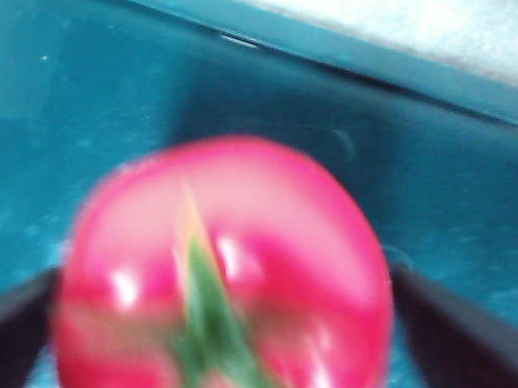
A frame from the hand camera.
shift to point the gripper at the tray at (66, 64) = left: 5.3 centimetres / up: 4.9 centimetres
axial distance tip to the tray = 5.1 centimetres
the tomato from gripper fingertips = 4.0 centimetres
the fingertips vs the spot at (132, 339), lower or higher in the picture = higher
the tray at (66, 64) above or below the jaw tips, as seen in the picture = above
